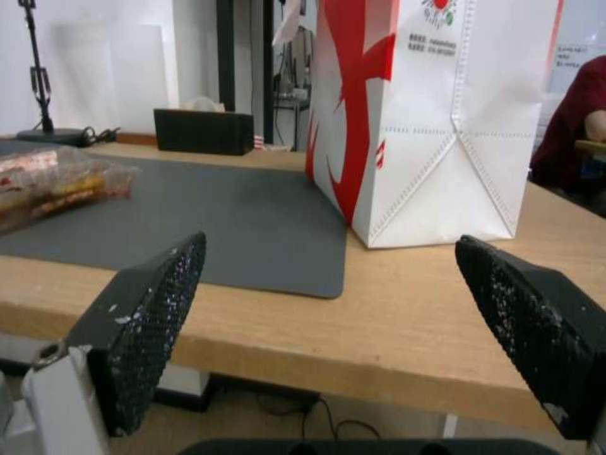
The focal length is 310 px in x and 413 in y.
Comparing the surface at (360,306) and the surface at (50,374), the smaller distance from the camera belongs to the surface at (50,374).
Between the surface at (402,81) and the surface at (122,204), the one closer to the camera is the surface at (402,81).
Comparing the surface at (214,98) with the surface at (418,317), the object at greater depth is the surface at (214,98).
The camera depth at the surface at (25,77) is 90.4 cm.
